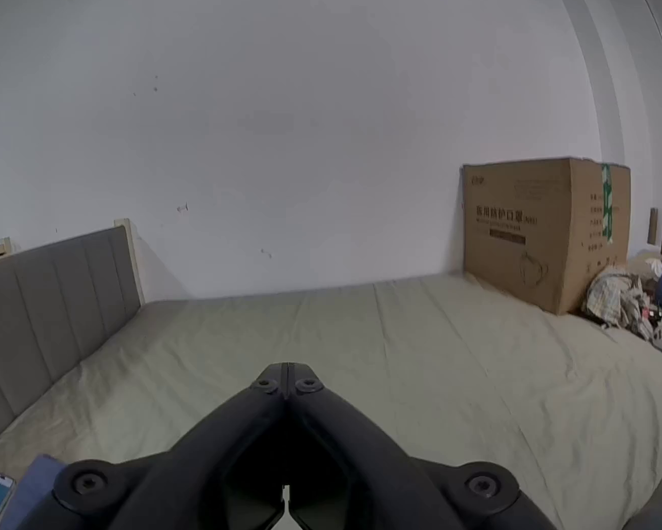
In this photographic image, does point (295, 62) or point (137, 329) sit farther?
point (295, 62)

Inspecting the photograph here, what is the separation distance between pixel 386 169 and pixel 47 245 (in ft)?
4.155

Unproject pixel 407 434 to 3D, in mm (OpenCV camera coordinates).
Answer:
(141, 296, 443)

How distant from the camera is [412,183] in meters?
1.209

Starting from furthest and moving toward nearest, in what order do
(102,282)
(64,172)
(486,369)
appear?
(64,172), (102,282), (486,369)

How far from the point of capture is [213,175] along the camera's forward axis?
105.4cm

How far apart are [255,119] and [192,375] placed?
3.142ft

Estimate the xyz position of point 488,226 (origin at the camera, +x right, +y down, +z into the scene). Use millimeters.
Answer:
(680, -151, 1119)

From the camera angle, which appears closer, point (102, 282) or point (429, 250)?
point (102, 282)

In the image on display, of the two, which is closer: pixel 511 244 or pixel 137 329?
pixel 137 329

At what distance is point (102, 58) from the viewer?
2.600 feet

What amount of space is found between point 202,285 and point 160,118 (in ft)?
2.464

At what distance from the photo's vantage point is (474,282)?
114.9 centimetres

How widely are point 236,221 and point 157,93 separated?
0.674 metres

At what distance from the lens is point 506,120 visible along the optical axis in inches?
46.96

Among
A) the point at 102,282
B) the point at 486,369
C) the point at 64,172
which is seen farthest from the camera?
the point at 64,172

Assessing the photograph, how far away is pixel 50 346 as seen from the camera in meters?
0.486

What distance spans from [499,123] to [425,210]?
63.2 cm

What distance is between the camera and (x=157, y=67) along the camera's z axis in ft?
2.874

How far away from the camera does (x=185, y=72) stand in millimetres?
912

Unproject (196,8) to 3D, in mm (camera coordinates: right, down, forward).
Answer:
(-551, -1137, 825)

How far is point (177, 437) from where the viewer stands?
0.414m

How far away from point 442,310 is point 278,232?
697mm
